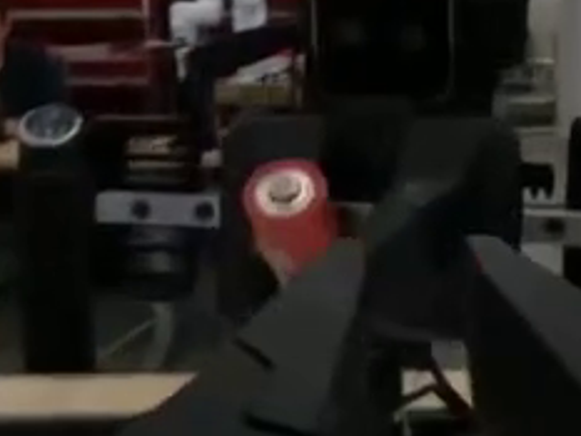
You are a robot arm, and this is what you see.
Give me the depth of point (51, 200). 161.8 centimetres
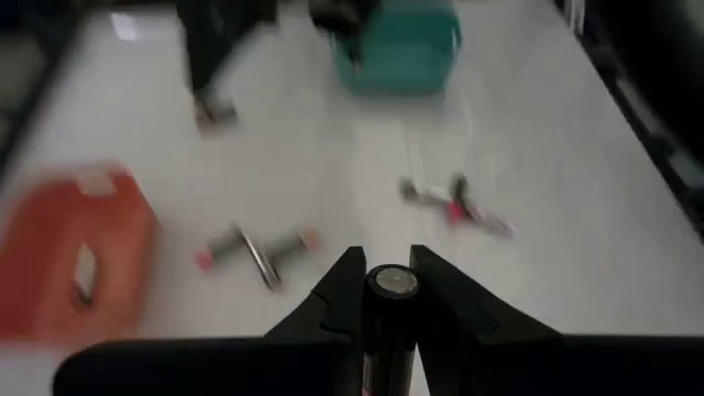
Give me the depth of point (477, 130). 41.7 centimetres
